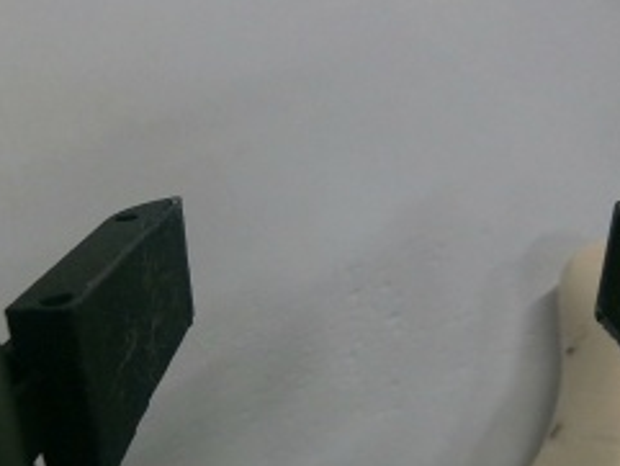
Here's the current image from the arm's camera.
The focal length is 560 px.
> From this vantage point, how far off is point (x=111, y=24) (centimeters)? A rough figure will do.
19 centimeters
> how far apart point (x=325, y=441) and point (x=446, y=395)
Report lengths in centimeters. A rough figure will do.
3 centimeters
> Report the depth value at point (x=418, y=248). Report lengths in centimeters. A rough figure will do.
16 centimeters
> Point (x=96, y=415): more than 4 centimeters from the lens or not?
yep
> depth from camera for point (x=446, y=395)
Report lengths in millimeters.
141 millimeters
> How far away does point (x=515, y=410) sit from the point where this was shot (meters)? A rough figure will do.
0.14 meters
